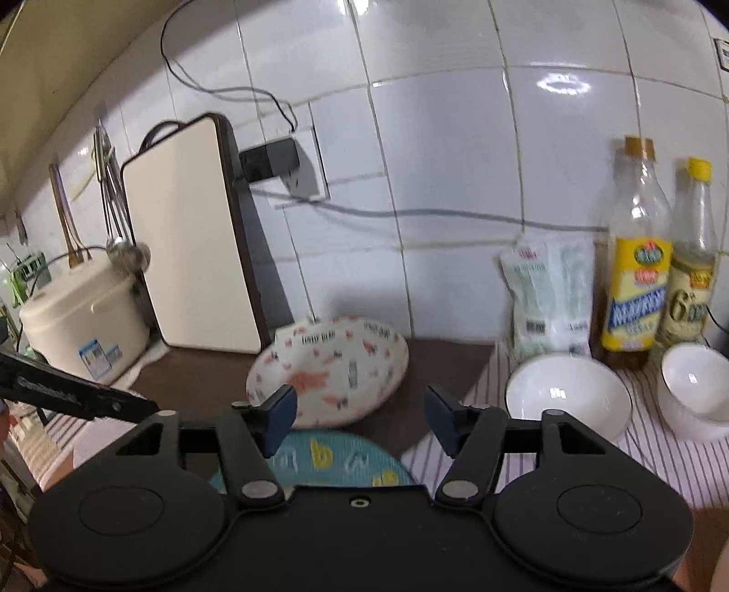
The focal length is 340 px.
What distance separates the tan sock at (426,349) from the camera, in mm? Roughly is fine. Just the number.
Tan sock not found.

